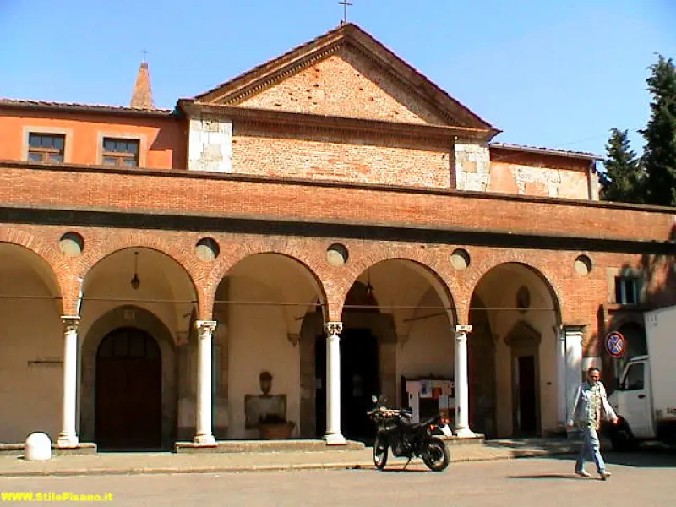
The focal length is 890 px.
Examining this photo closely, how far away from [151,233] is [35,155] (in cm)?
562

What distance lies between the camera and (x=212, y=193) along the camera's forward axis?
17.4 metres

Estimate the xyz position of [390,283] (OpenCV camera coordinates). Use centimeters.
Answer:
(126, 72, 2128)

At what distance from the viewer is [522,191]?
23.8 m

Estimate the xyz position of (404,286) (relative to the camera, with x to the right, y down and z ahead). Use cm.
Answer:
(159, 78, 2128)

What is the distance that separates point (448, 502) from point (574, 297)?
10.1 meters

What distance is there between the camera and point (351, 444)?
56.7ft

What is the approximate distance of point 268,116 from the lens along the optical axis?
21297mm

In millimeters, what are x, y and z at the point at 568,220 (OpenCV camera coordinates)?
(5118, -723, 19750)

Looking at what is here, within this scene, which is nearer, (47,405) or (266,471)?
(266,471)

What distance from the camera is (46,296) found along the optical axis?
19.0 meters

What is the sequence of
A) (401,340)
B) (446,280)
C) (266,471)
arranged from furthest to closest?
(401,340), (446,280), (266,471)

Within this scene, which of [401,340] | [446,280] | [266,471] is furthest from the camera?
[401,340]

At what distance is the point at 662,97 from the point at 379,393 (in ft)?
51.2

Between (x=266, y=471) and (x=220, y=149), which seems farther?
(x=220, y=149)

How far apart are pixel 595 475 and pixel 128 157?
512 inches

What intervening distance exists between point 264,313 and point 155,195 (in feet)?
15.8

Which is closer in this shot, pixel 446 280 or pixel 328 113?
pixel 446 280

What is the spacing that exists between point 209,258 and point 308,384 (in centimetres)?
507

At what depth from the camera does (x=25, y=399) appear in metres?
19.0

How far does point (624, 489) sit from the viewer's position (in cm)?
1127

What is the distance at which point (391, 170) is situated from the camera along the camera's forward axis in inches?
877

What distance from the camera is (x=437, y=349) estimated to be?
72.1 feet
